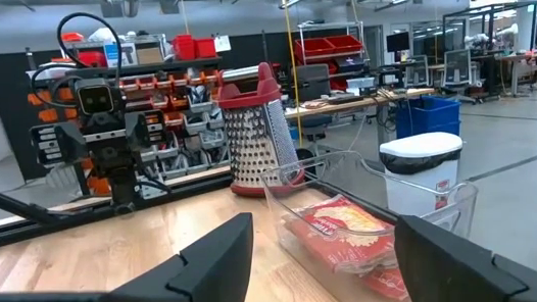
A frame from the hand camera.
Depth-wise, along the approach, the red packet at pixel <353, 253> lies in front of the fingers by 22 centimetres.
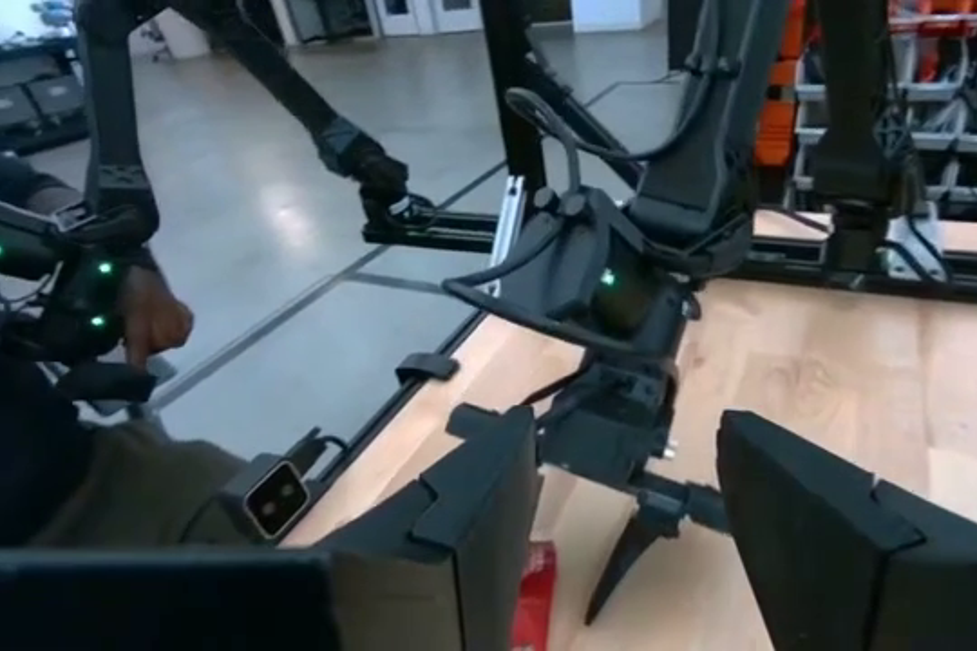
Depth-wise, along the approach, the red packet at pixel <534, 606> lies in front of the fingers by 17 centimetres.
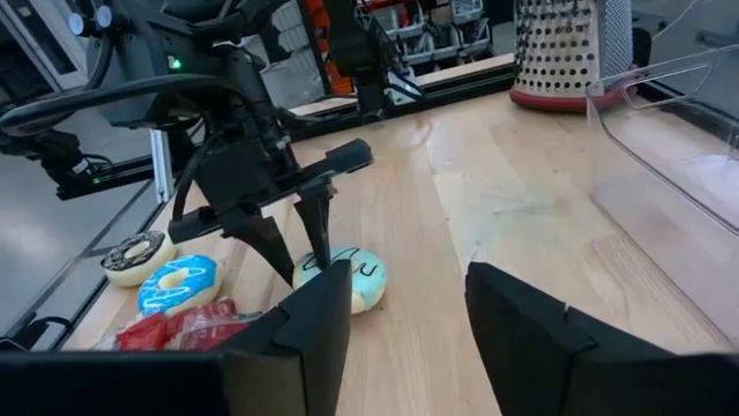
Depth-wise, along the approach, the blue-iced doughnut at pixel <367, 269> lies in front of the fingers by 19 centimetres.
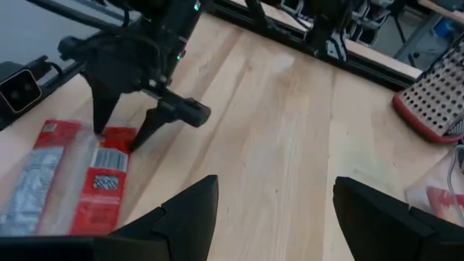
Depth-wise, along the approach, the popcorn bag at pixel <68, 186> lies in front of the fingers by 15 centimetres.
